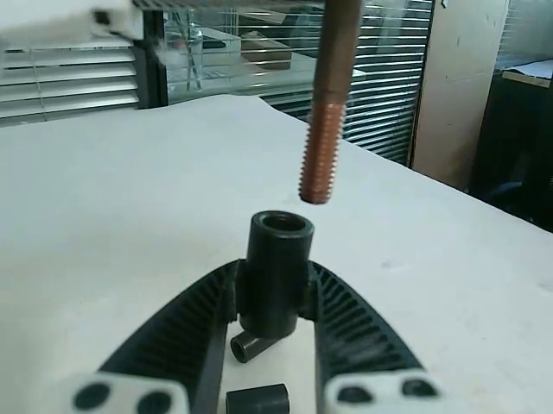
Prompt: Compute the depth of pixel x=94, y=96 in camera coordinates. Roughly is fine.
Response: 30 inches.

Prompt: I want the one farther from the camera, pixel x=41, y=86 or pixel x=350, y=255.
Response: Pixel x=41, y=86.

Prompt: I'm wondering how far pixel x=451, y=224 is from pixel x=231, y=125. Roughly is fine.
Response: 16 inches.

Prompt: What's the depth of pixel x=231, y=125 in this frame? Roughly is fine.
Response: 26 inches.

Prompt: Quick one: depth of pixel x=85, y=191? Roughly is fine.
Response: 17 inches.

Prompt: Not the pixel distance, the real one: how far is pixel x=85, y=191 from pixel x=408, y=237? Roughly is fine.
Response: 14 inches.

